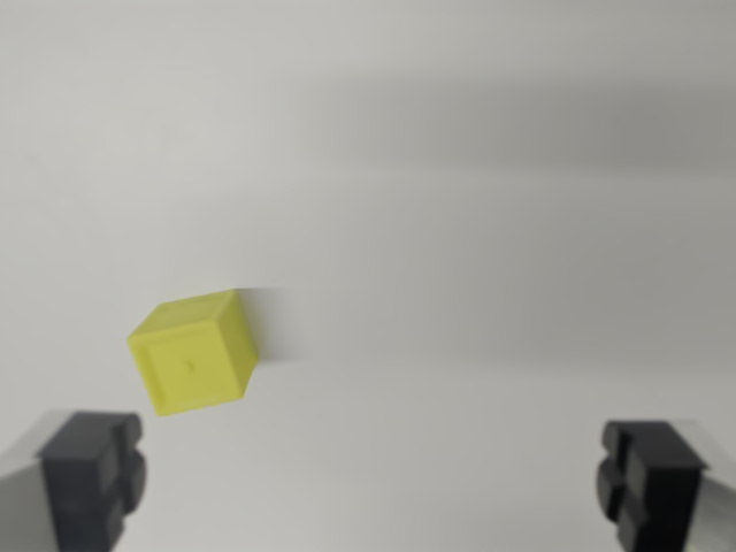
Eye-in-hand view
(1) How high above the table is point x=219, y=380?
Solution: about 4.9 cm
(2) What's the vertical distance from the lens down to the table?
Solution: about 36.9 cm
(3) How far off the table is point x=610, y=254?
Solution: about 0.0 cm
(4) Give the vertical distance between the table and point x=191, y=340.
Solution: about 4.9 cm
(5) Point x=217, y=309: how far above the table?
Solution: about 3.1 cm
